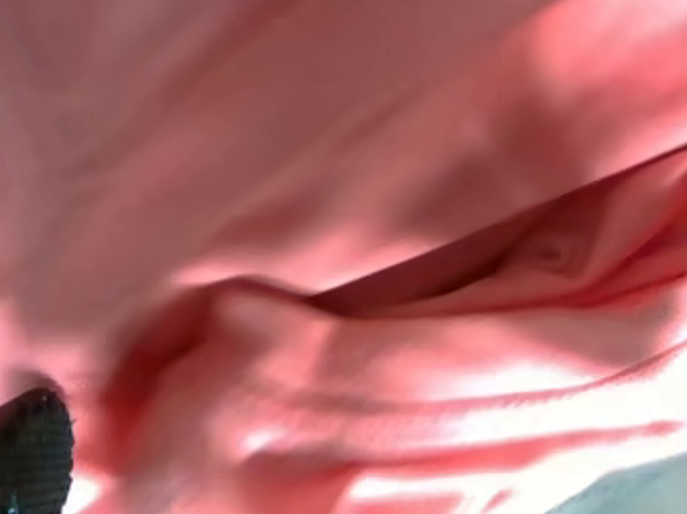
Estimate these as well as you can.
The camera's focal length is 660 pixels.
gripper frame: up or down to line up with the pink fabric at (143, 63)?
up
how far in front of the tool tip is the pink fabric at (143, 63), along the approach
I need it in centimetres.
3.6 centimetres
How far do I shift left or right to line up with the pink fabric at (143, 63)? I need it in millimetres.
left: 37 millimetres
